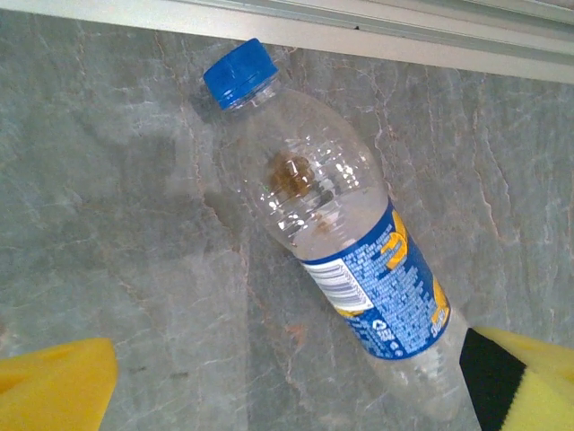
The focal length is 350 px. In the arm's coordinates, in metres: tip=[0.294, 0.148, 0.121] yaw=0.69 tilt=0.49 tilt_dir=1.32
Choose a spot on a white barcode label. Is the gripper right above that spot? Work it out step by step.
White barcode label: at (334, 277)
Spot straight below the gripper: (208, 249)
Gap right in the image ≈ 0.050 m
Gap up in the image ≈ -0.007 m
Image right, in the arm's axes = (cos(yaw), sin(yaw)) = (cos(0.69), sin(0.69)) = (0.771, 0.637)
Image up, in the arm's axes = (-sin(yaw), cos(yaw)) = (-0.637, 0.771)
Move = gap right × image right + gap up × image up = 0.050 × (0.771, 0.637) + (-0.007) × (-0.637, 0.771) = (0.043, 0.026) m
New position = tip + move = (0.294, 0.148) + (0.043, 0.026) = (0.337, 0.174) m
Distance to move = √(0.043² + 0.026²) = 0.050 m
Lined up (within 0.02 m)? 0.050 ≥ 0.02, so no
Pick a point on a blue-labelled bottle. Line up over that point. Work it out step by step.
Blue-labelled bottle: at (309, 179)
Spot straight below the gripper: (208, 249)
Gap right in the image ≈ 0.038 m
Gap up in the image ≈ 0.040 m
Image right, in the arm's axes = (cos(yaw), sin(yaw)) = (cos(0.69), sin(0.69)) = (0.771, 0.637)
Image up, in the arm's axes = (-sin(yaw), cos(yaw)) = (-0.637, 0.771)
Move = gap right × image right + gap up × image up = 0.038 × (0.771, 0.637) + 0.040 × (-0.637, 0.771) = (0.004, 0.055) m
New position = tip + move = (0.294, 0.148) + (0.004, 0.055) = (0.298, 0.203) m
Distance to move = √(0.004² + 0.055²) = 0.055 m
Lined up before the move (within 0.02 m)? 0.055 ≥ 0.02, so no
